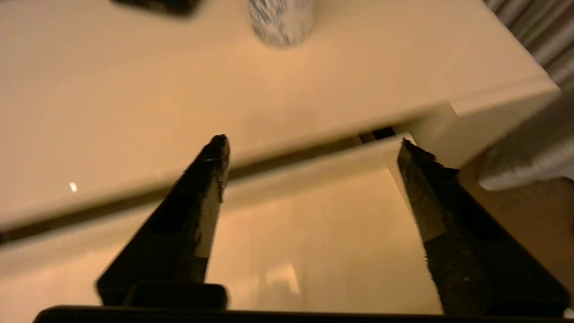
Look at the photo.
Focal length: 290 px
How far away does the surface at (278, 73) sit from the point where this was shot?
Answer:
It's roughly 11.8 inches from the lens.
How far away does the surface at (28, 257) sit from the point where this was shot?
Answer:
It's roughly 11.8 inches from the lens.
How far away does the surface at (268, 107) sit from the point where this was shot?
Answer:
It's roughly 11.0 inches from the lens.
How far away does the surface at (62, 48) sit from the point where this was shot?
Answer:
It's roughly 12.0 inches from the lens.
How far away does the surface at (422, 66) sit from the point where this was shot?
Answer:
It's roughly 12.1 inches from the lens.
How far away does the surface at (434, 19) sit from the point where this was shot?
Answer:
It's roughly 13.4 inches from the lens.
